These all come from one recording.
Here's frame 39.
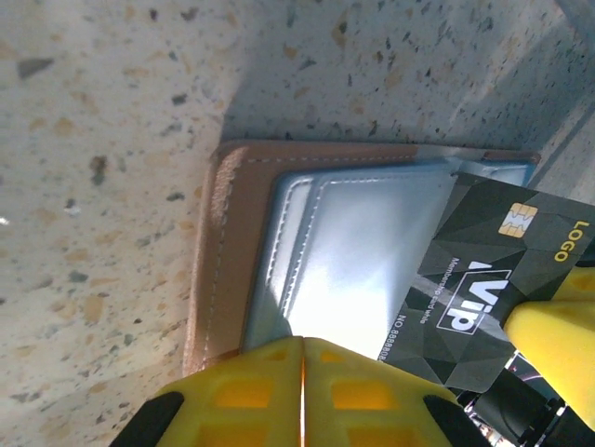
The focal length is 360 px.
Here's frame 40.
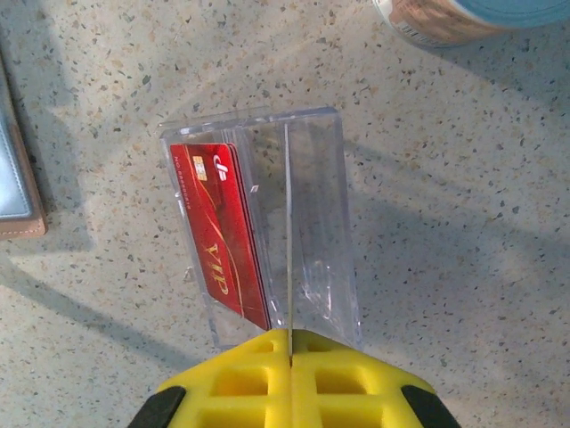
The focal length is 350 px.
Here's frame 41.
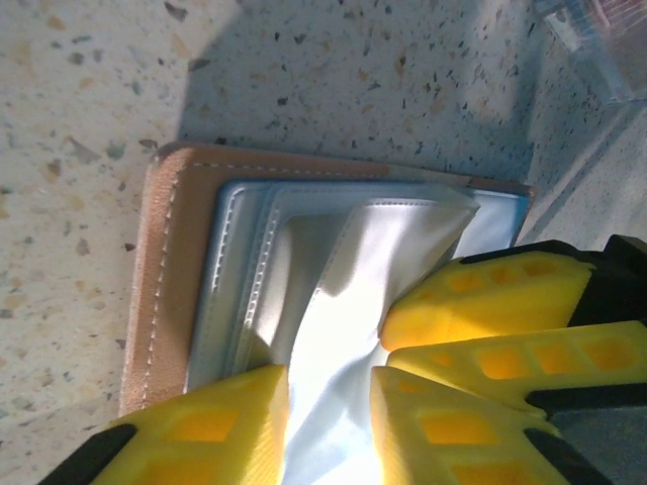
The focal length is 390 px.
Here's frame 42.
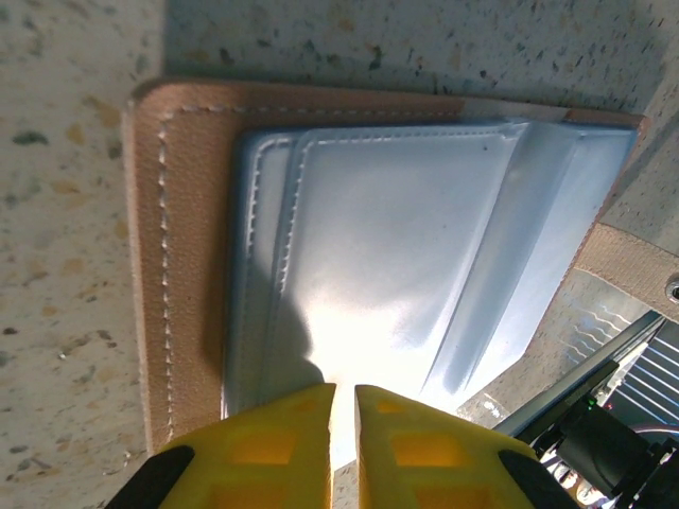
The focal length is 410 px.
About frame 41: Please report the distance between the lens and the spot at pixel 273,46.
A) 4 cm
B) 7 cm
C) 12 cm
B
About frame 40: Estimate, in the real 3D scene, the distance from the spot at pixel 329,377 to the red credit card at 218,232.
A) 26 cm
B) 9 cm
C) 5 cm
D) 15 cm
B
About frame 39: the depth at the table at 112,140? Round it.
5 cm
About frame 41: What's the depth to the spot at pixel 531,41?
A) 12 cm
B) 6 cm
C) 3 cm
A
